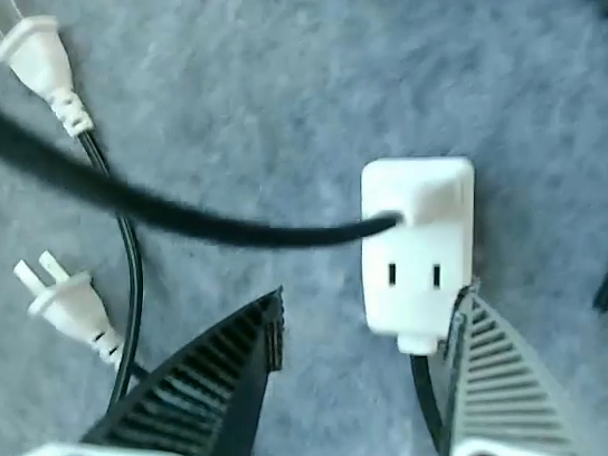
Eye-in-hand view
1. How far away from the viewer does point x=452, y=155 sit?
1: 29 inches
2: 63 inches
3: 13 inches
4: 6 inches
4
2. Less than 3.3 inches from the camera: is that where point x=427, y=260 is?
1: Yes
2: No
2
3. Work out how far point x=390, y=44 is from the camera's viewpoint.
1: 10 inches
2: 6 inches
2
